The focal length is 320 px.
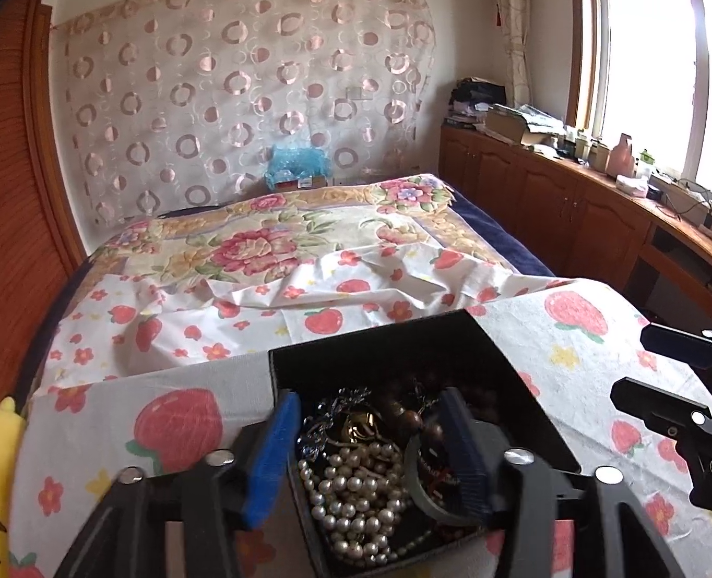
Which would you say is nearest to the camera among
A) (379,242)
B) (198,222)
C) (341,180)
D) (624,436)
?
(624,436)

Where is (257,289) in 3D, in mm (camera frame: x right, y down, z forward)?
(-241, 0, 764)

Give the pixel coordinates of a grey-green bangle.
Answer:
(422,496)

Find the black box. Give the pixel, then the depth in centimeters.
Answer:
(494, 373), 17.2 centimeters

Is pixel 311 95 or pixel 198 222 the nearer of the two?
pixel 198 222

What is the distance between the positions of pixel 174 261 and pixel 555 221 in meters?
1.570

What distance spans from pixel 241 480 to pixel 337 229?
3.297 feet

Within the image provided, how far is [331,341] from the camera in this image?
181 millimetres

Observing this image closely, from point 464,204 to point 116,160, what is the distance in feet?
6.309

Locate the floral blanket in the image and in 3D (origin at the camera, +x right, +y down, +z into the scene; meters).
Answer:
[265,241], at (-0.289, -0.156, 0.999)

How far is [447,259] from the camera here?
750 millimetres

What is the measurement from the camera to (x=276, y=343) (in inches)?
23.83

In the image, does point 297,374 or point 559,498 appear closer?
point 559,498

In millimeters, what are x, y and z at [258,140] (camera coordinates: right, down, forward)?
(-584, -893, 1709)

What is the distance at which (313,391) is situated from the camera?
19.3 centimetres

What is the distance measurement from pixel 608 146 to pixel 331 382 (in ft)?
5.699

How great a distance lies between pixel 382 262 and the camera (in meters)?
0.841

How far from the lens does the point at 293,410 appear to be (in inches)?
4.22

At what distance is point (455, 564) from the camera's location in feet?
0.386

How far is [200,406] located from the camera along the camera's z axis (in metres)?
0.205
